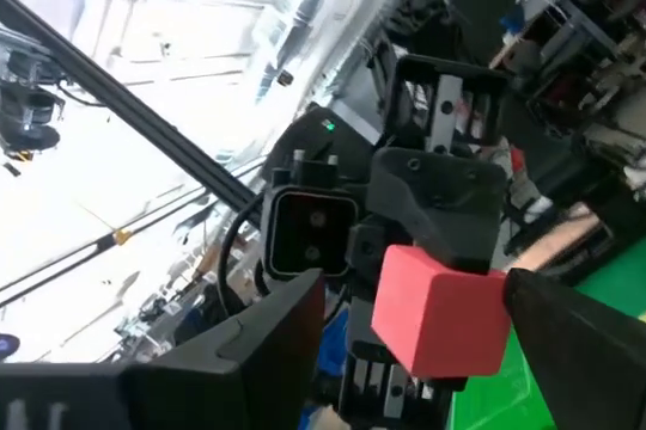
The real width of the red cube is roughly 4.2 cm.
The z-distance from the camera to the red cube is 10.3 cm.
